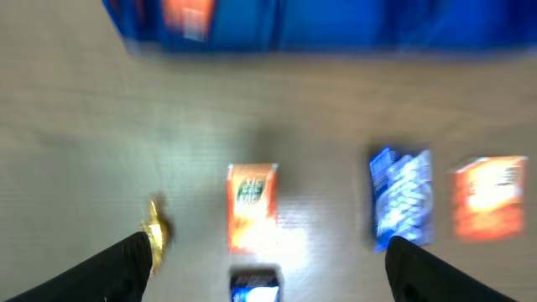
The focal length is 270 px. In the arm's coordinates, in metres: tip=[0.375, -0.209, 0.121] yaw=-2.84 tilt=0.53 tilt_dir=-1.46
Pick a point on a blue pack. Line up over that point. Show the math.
Blue pack: pixel (399, 170)
Going straight down, the gripper lands at: (248, 204)
Error right in the picture ≈ 0.121 m
Error up in the picture ≈ 0.030 m
Picture right, in the arm's axes = (cos(yaw), sin(yaw)) = (cos(-2.84), sin(-2.84)) = (-0.955, -0.297)
Picture up, in the arm's axes = (-sin(yaw), cos(yaw)) = (0.297, -0.955)
Move = error right · picture right + error up · picture up = 0.121 · (-0.955, -0.297) + 0.030 · (0.297, -0.955) = (-0.107, -0.065) m
New position = tip + move = (0.375, -0.209) + (-0.107, -0.065) = (0.268, -0.274) m
Length of the move = √((-0.107)² + (-0.065)²) = 0.125 m
Lined up to begin with (within 0.02 m)? 0.125 ≥ 0.02, so no
